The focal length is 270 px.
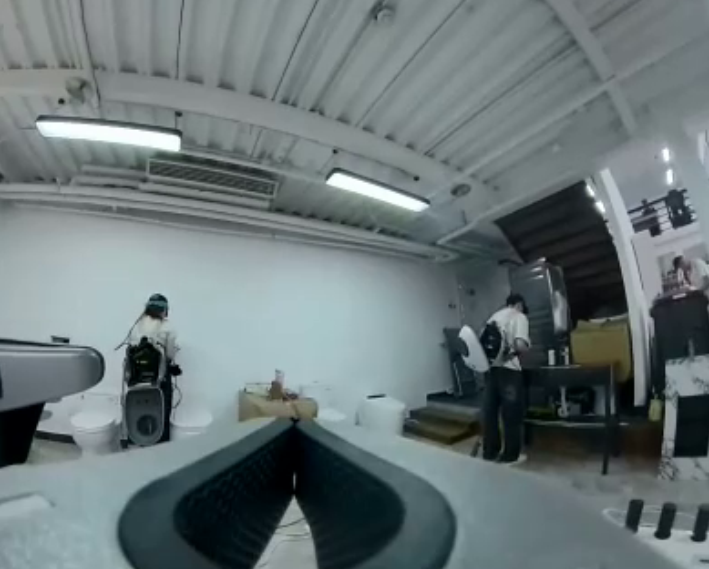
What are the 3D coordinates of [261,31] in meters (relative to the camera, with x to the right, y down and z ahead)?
(-0.487, -1.551, 1.265)

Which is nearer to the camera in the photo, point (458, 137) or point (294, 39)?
point (294, 39)

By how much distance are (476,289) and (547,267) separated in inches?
93.61

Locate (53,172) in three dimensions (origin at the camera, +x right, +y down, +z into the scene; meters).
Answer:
(-3.232, -1.290, 1.805)

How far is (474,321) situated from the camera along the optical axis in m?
5.125

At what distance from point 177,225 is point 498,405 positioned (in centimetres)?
379.1

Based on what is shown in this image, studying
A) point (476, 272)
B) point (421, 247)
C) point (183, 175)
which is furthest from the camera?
point (476, 272)

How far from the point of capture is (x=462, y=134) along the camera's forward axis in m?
2.350

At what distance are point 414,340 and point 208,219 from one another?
333.2cm

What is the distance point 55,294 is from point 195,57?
2.659 meters

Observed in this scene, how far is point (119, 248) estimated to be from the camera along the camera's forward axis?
7.497ft

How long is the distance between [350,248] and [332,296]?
768mm

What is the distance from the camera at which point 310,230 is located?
3209mm

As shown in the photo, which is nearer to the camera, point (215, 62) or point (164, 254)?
point (215, 62)

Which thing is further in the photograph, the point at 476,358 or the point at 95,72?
the point at 476,358

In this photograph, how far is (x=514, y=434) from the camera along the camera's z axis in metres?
2.243

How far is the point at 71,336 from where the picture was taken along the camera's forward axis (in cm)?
184.6

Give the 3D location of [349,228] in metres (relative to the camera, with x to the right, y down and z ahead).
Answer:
(-0.059, -0.695, 3.432)

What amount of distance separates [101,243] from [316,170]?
98.07 inches

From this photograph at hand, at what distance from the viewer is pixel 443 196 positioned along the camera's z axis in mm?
3398

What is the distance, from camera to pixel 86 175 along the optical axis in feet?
6.141

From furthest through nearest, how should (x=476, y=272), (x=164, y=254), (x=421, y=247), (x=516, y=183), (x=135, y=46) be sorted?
(x=476, y=272)
(x=421, y=247)
(x=516, y=183)
(x=164, y=254)
(x=135, y=46)

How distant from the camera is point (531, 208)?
3458mm
